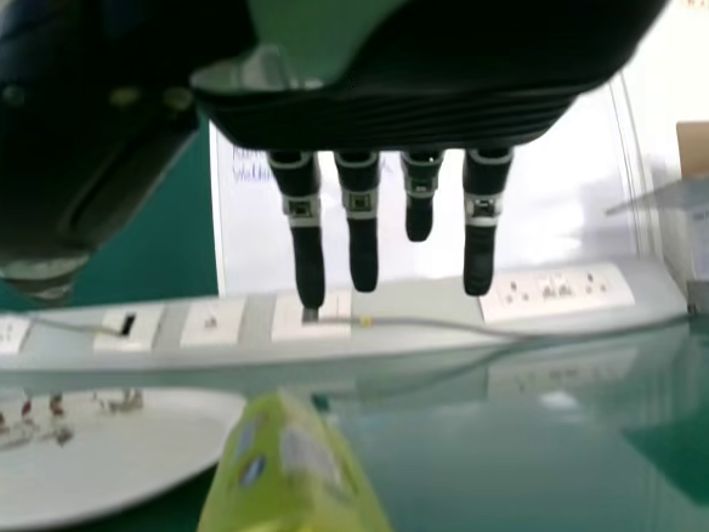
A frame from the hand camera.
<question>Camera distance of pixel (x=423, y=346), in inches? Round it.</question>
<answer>Somewhere near 22 inches.</answer>
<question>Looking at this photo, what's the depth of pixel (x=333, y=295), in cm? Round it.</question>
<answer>Roughly 63 centimetres.</answer>
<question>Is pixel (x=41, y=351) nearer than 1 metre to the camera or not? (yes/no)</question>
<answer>Yes</answer>
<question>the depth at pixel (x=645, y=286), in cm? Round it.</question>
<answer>Close to 58 centimetres.</answer>
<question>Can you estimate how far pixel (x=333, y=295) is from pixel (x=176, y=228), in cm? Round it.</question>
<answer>Best guess: 26 centimetres.</answer>
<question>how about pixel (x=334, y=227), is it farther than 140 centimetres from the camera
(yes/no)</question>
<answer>No</answer>
